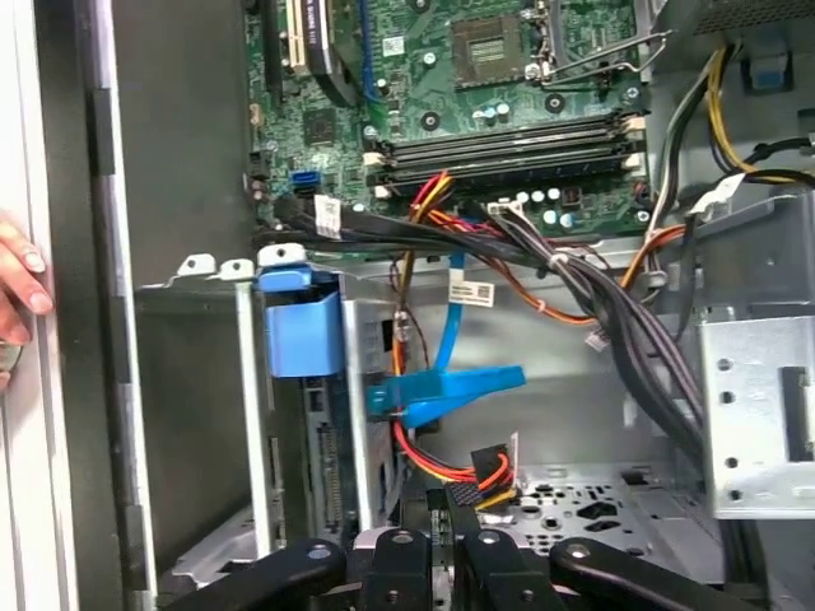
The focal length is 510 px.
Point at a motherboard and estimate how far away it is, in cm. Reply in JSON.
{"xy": [377, 94], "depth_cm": 31.6}
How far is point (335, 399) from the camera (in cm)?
18.7
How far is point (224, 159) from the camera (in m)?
0.297
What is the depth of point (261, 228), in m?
0.301
